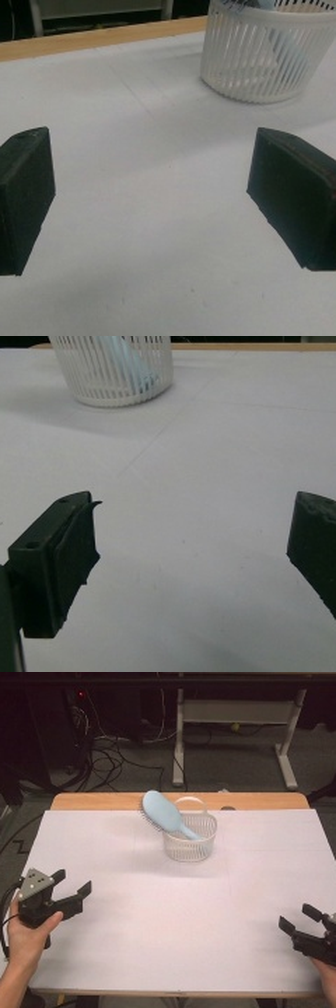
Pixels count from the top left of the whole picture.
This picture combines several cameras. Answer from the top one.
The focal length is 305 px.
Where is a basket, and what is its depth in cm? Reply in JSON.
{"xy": [273, 48], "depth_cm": 27.7}
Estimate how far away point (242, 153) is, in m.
0.271
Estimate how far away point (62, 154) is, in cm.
25.5
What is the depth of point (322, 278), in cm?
19.3
